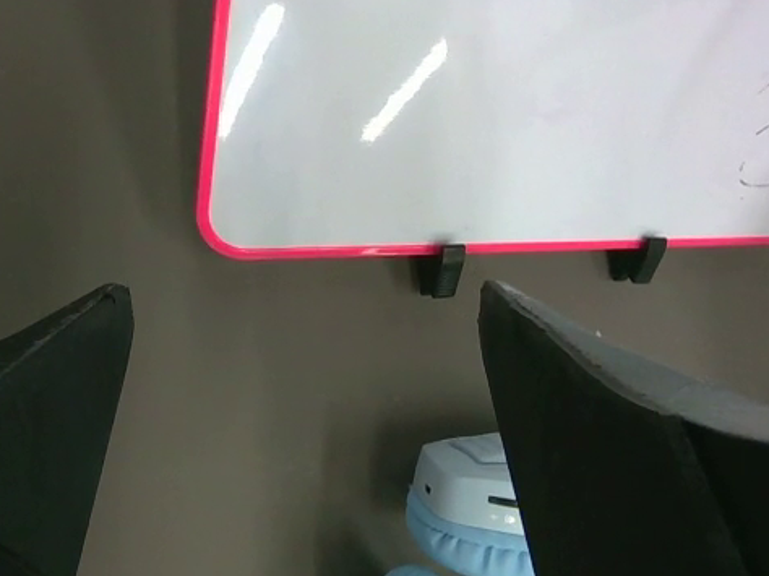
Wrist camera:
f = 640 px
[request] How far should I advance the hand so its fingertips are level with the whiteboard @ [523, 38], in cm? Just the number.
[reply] 16.8
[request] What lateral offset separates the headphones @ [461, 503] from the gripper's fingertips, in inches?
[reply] right by 2.6
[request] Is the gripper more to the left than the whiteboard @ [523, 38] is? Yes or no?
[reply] Yes.
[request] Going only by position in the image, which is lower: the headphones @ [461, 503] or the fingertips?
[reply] The headphones @ [461, 503].
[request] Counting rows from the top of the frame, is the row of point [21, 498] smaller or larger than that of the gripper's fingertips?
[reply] Larger.
